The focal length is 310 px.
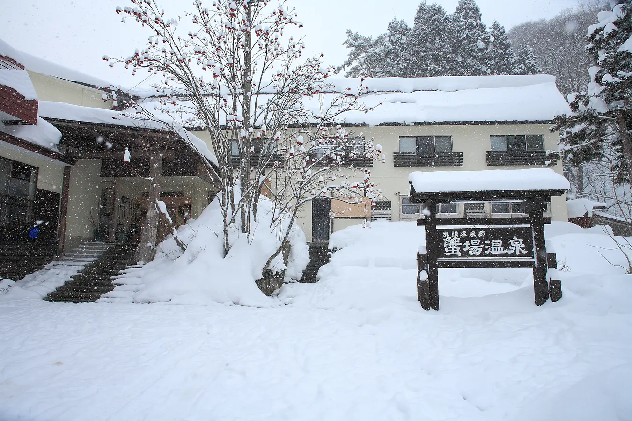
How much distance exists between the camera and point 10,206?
9.45 metres

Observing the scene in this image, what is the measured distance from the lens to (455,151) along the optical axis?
1458 cm

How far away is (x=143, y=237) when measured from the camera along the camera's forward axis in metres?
9.00

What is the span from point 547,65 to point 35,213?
36.5 m

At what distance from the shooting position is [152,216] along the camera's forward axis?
29.7 ft

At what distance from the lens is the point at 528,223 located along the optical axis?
5316 mm

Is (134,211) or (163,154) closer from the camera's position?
(163,154)

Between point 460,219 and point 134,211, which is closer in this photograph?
point 460,219

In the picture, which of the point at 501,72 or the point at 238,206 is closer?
the point at 238,206

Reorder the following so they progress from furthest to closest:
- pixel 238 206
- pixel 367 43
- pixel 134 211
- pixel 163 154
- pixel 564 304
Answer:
1. pixel 367 43
2. pixel 134 211
3. pixel 163 154
4. pixel 238 206
5. pixel 564 304

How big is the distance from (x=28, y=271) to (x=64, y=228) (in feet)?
4.86

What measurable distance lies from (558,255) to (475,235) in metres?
6.37

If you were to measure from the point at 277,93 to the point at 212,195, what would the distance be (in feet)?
28.0

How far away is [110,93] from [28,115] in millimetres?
1998

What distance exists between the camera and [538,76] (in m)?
16.4

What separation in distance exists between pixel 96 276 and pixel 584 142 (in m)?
15.8

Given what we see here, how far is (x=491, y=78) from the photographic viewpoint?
55.2ft

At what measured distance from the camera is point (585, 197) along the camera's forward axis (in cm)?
1961

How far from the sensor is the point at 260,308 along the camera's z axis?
256 inches

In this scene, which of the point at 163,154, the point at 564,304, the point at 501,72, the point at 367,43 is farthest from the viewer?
the point at 367,43

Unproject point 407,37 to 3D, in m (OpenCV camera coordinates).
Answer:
(7.07, -13.43, 23.75)

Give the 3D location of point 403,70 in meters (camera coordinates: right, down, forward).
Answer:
(6.59, -10.53, 22.97)

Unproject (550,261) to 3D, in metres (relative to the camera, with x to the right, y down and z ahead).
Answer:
(3.80, 0.83, 4.96)
